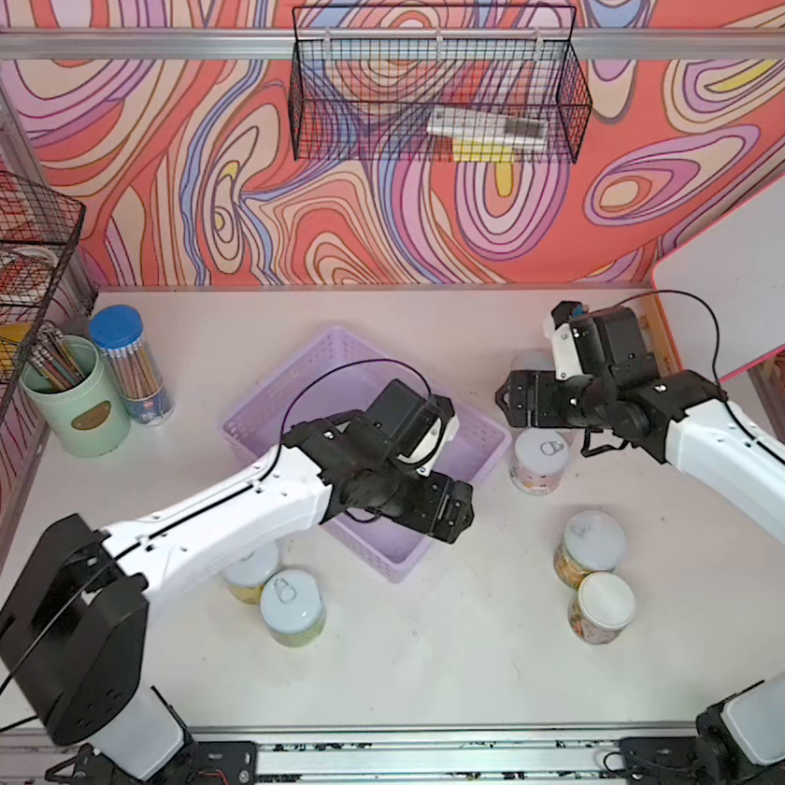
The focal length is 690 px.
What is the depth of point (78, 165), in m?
1.063
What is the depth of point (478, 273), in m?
1.256
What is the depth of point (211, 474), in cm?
54.4
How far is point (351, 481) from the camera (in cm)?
57.8
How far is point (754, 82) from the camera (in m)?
0.977
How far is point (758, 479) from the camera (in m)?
0.527
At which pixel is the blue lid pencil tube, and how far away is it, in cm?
(119, 332), 90.6 cm
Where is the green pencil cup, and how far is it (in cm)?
(67, 382), 93.9 cm
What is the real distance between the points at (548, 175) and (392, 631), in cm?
72.5
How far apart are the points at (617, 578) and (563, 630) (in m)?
0.098
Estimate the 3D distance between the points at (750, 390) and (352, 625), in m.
0.728
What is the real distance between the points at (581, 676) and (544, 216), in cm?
70.6
